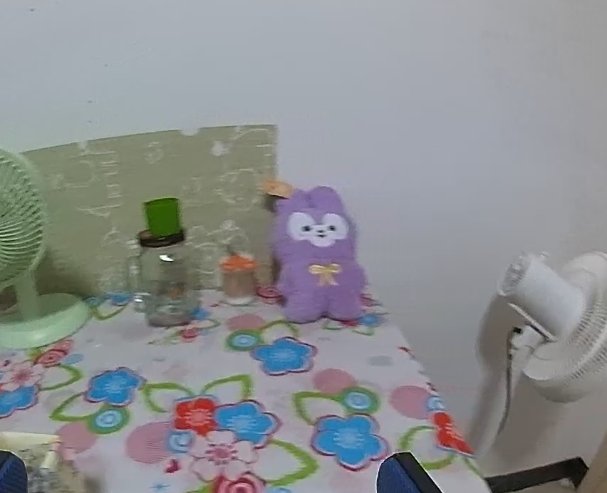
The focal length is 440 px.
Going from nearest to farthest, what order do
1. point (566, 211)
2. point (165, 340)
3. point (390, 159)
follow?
1. point (165, 340)
2. point (390, 159)
3. point (566, 211)

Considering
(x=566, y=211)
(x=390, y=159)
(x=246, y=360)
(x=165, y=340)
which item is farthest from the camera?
(x=566, y=211)

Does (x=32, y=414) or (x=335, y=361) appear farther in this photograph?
(x=335, y=361)

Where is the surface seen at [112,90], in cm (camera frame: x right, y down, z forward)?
(-29.5, -27.0, 64.4)

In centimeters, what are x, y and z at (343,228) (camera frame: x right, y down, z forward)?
(6.3, -2.9, 68.9)

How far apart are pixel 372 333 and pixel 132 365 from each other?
34.0 centimetres

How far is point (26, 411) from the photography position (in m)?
0.413

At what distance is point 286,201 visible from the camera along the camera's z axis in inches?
27.97

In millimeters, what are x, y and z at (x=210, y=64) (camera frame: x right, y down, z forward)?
(-134, -301, 662)

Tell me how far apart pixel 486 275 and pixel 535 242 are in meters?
0.142

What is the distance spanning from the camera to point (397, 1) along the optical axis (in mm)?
673

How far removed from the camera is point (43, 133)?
2.098 ft

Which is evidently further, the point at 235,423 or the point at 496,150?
the point at 496,150

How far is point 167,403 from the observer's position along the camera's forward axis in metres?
0.452

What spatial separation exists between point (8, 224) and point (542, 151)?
939 mm

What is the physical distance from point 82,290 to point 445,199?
0.694 metres

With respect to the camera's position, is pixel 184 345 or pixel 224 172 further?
pixel 224 172

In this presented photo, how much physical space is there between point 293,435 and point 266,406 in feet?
0.180

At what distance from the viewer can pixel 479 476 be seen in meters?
0.361

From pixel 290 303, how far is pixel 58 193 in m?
0.440

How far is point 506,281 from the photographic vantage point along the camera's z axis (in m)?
0.745

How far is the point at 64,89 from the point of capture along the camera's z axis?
625mm

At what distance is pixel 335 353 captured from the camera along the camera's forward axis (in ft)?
1.869
